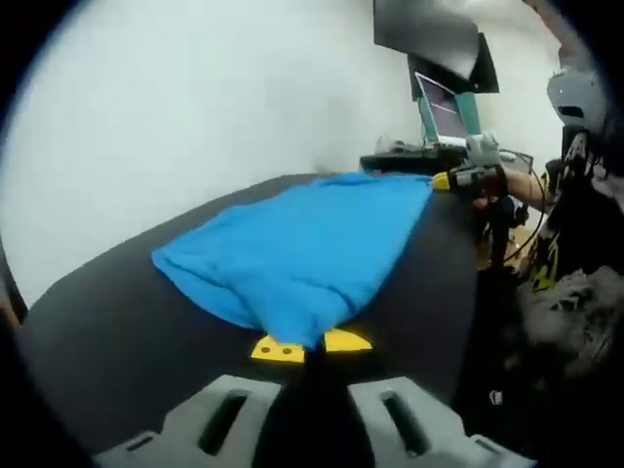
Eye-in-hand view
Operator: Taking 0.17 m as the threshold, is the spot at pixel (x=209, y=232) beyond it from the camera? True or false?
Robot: true
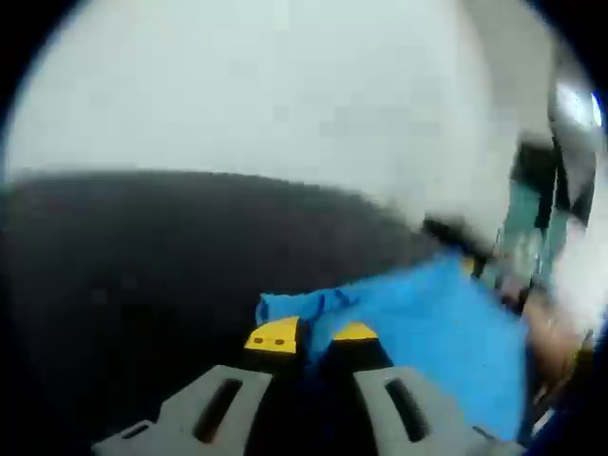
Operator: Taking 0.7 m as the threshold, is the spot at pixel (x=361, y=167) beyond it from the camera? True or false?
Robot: false
